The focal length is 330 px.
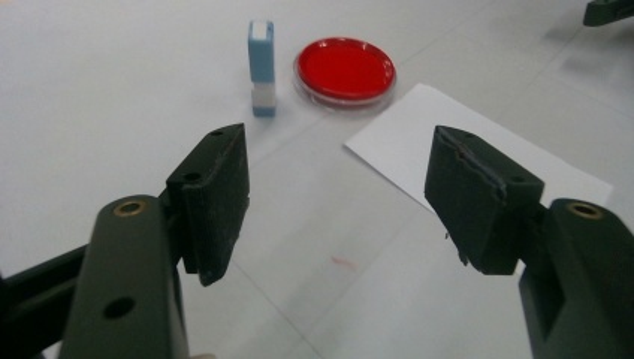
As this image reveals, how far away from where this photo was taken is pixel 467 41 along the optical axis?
313mm

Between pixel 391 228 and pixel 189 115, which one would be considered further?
pixel 189 115

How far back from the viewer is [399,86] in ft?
0.860

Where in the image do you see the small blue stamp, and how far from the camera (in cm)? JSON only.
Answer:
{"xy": [260, 68], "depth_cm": 19.6}

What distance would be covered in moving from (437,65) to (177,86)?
217 mm

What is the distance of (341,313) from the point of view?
0.512ft

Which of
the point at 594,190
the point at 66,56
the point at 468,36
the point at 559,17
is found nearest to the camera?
the point at 594,190

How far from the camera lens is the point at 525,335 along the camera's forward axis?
0.512ft

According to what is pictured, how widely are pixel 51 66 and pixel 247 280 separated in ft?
0.750

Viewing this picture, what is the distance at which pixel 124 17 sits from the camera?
0.947ft

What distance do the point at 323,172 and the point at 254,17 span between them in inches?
7.52

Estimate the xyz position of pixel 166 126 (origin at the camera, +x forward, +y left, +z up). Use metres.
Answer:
(0.217, 0.101, 0.036)

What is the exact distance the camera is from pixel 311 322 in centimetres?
15.2

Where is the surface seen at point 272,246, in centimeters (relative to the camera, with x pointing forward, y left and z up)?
(17.3, 2.4, -3.5)

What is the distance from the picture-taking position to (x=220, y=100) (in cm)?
23.5

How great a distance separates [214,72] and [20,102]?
130mm

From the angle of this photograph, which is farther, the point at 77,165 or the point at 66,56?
the point at 66,56

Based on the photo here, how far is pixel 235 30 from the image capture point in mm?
289
